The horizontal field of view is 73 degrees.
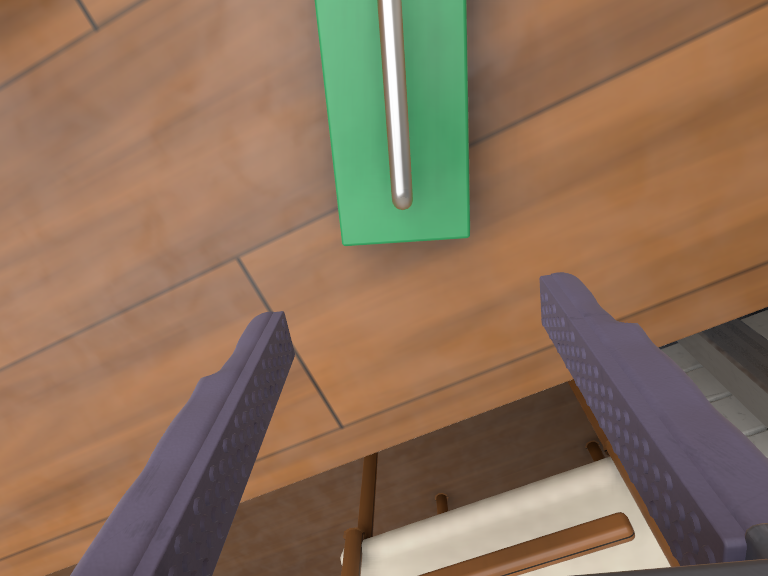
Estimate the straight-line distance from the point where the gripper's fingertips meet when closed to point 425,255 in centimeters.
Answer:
15.1

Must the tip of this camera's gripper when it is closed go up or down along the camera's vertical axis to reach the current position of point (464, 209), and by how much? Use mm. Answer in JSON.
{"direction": "up", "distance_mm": 51}

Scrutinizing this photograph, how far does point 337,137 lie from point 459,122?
0.061m

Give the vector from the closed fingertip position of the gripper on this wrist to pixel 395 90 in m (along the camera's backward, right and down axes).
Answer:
(-0.050, -0.004, -0.092)

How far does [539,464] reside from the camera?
4.235 feet

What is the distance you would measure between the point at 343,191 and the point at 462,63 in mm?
85

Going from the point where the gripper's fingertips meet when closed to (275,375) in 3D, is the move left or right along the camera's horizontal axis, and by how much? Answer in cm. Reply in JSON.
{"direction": "left", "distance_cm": 4.0}

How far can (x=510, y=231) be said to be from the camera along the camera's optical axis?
0.308 metres

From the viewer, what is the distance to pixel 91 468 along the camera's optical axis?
0.386 metres

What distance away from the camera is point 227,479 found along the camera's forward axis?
108mm

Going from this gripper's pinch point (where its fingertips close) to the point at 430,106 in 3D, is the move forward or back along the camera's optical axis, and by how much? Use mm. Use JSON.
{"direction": "forward", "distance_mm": 87}

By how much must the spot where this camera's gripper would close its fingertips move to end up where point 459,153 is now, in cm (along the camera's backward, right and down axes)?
(-9.5, 2.9, -7.7)

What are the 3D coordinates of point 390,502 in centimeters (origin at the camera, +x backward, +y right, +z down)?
(-135.2, 1.7, 55.8)

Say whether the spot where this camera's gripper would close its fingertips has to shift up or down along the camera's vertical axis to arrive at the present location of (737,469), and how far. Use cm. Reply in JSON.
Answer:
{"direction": "down", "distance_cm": 1.8}

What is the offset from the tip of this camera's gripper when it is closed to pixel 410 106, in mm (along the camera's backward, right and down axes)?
(-87, 4, -98)

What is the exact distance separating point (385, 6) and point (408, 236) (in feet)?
0.369

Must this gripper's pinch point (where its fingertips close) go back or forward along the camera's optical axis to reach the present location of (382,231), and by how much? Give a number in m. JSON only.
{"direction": "forward", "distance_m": 0.112}

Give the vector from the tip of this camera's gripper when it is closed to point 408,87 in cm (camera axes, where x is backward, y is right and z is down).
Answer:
(-8.4, 0.3, -10.7)

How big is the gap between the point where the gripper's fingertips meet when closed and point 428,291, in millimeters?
158

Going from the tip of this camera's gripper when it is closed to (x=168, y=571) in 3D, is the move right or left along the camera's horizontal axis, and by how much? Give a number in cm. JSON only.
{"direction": "left", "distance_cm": 4.4}
